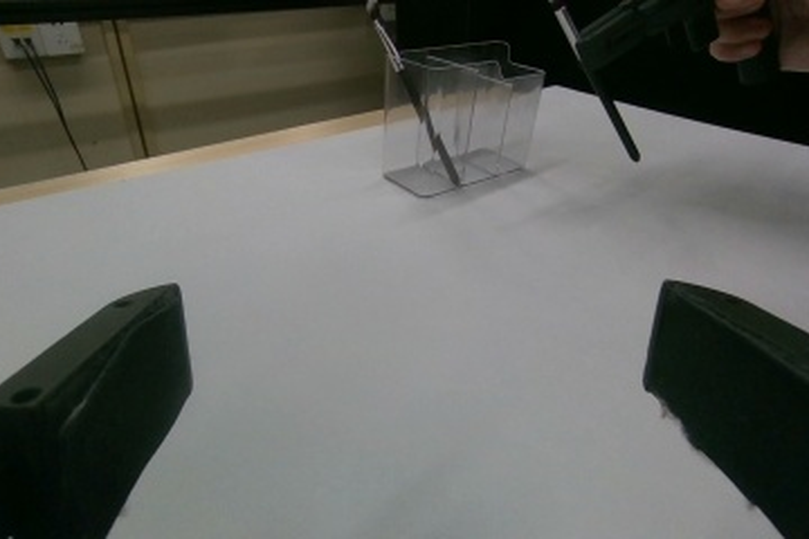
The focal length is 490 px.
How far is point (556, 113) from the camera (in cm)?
59.9
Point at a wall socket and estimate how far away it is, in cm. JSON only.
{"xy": [55, 39], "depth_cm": 117.7}
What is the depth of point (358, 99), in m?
1.822
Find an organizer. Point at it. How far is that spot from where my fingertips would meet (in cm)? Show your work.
Where the fingertips would meet: pixel (410, 302), depth ~ 11.4 cm
Organizer: pixel (479, 90), depth ~ 36.7 cm
Forward = object depth - fingertip depth = 36.7 - 11.4 = 25.3 cm
Right of the fingertips ~ 7.4 cm
Down from the fingertips ~ -14.3 cm
Total distance = sqrt(forward**2 + right**2 + down**2) = sqrt(25.3**2 + 7.4**2 + (-14.3)**2) = 30.0 cm
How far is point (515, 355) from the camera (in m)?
0.247
